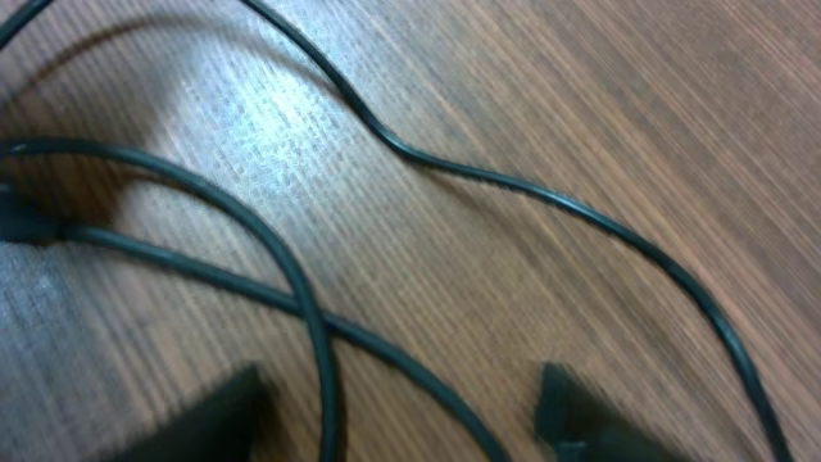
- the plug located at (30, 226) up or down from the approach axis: up
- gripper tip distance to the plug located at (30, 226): 10 cm
